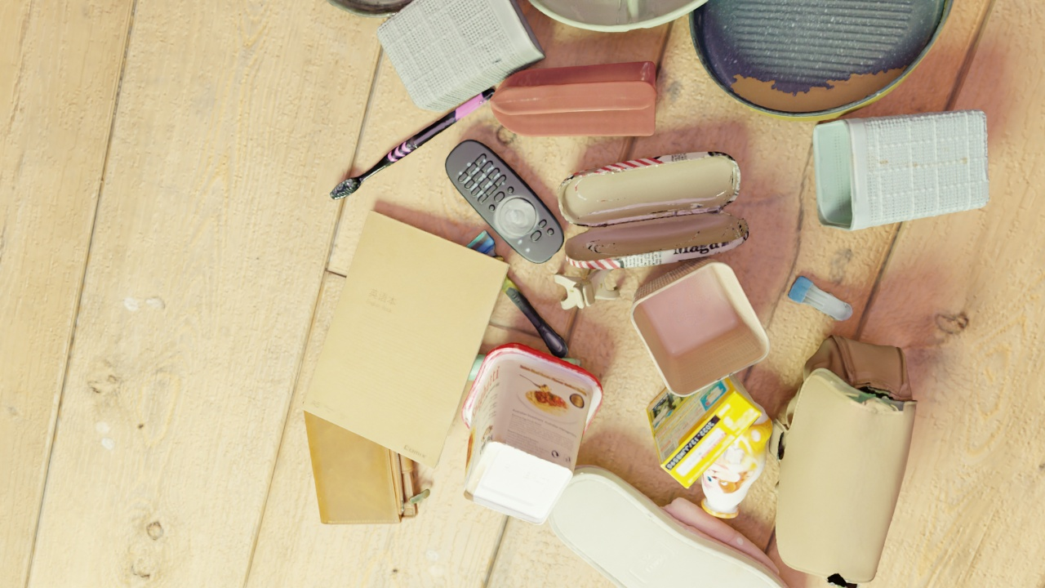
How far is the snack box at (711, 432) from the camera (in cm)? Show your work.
Edge pixels: (660, 465), (741, 384)
Real span across the line of sight ≈ 9.9 cm
Span in the image = √((741 - 660)² + (465 - 384)²) = 115 px
Focal length ≈ 750 px
Distance from the camera = focal length × real span / span in the image = 750 × 9.9 / 115 = 64.6 cm
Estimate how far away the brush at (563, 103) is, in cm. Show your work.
Edge pixels: (490, 98), (657, 98)
Real span across the line of sight ≈ 14.6 cm
Span in the image = 657 - 490 = 167 px
Distance from the camera = focal length × real span / span in the image = 750 × 14.6 / 167 = 65.6 cm
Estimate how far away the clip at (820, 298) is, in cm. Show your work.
Edge pixels: (792, 285), (848, 319)
Real span across the line of sight ≈ 6.0 cm
Span in the image = √((848 - 792)² + (319 - 285)²) = 66 px
Distance from the camera = focal length × real span / span in the image = 750 × 6.0 / 66 = 68.2 cm
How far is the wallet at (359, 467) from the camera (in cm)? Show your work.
Edge pixels: (315, 490), (430, 490)
Real span across the line of sight ≈ 11.6 cm
Span in the image = 430 - 315 = 115 px
Distance from the camera = focal length × real span / span in the image = 750 × 11.6 / 115 = 75.7 cm
